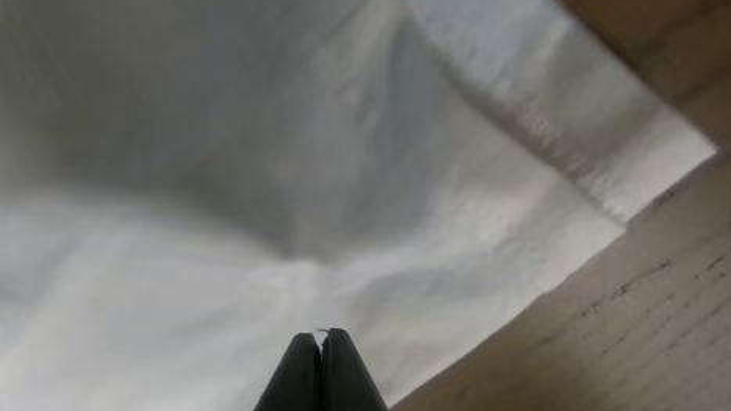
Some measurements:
> Camera-to-point 589,227 range? In cm, please. Return JSON.
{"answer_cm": 11.6}
> Does the gap between the lens and point 157,27 exceed 4 cm? Return JSON.
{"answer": true}
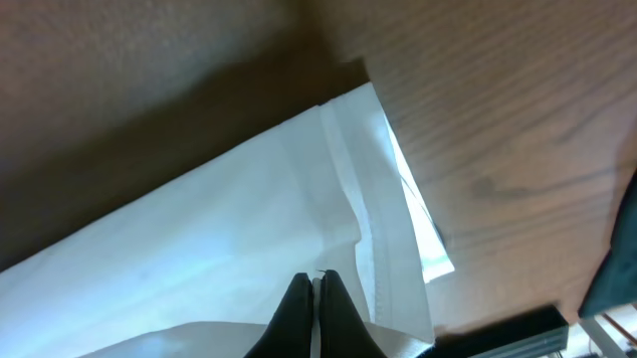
> Camera-to-point 38,125 range? In cm, please. Return JSON.
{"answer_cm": 14.0}
> Does the gap between the lens and point 252,72 exceed 10 cm? Return JSON.
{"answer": true}
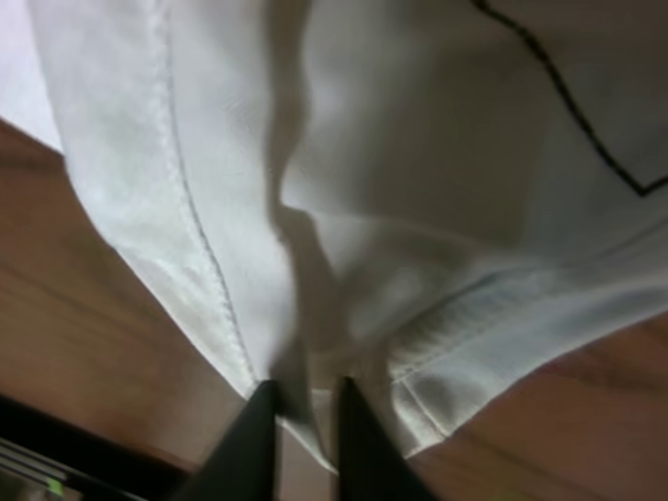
> Camera-to-point 258,407 range? In cm, please. Return JSON.
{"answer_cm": 7.7}
> Does the gap between the lens and point 24,285 exceed 10 cm? Return JSON.
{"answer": true}
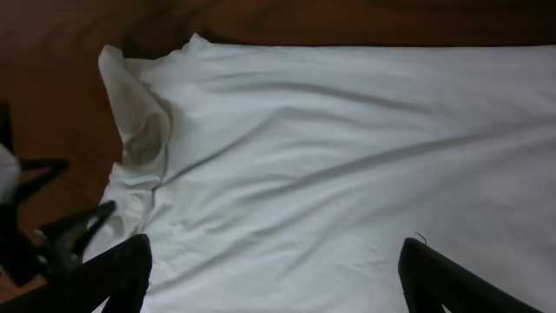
> Camera-to-point 442,232 range? In cm, please. Return JSON.
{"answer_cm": 26.8}
> Does the gap between the lens and point 181,35 exceed 80 cm? Return JSON.
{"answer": false}
